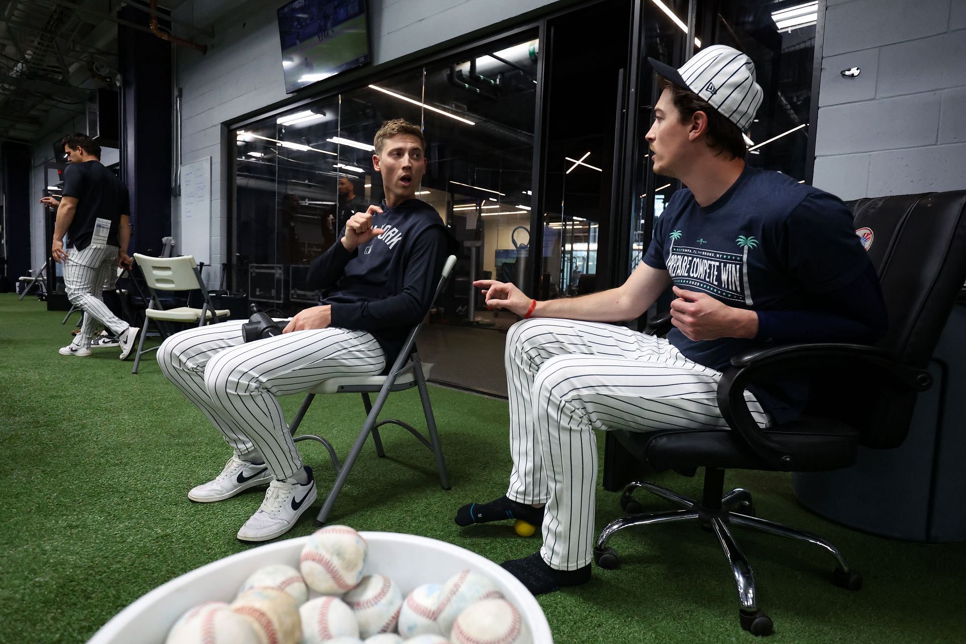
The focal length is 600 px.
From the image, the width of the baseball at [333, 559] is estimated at 0.08 m.
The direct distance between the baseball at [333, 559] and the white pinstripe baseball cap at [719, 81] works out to 1.13 m.
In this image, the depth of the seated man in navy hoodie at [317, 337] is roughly 1.48 m.
